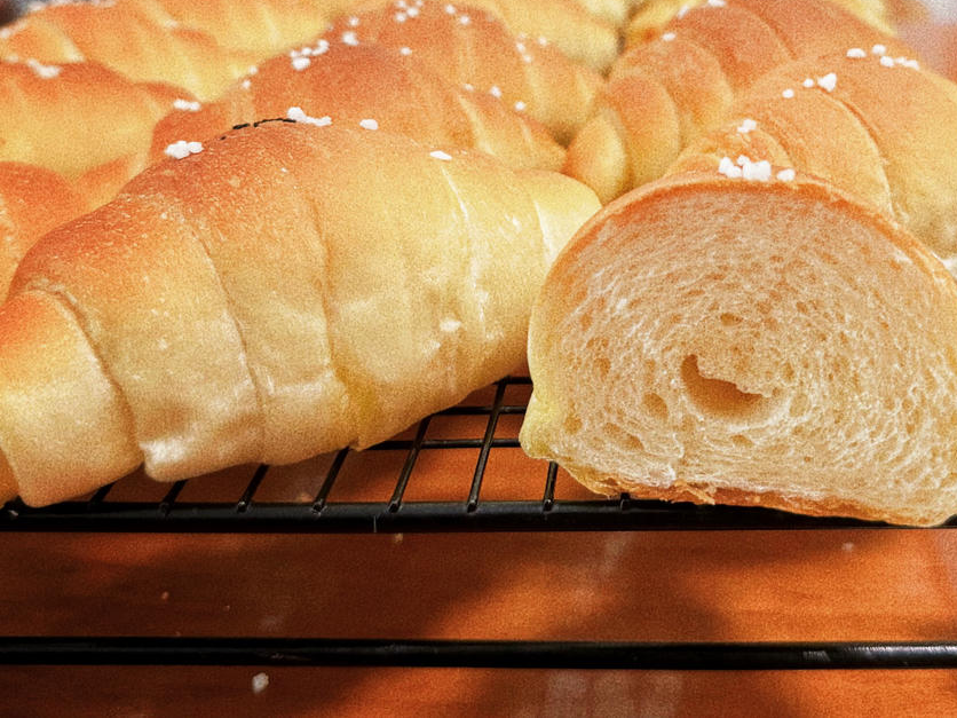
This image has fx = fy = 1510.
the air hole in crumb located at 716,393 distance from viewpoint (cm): 24
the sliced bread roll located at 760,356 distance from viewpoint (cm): 24
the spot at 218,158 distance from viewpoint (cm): 26
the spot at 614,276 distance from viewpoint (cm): 23
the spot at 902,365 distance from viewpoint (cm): 23
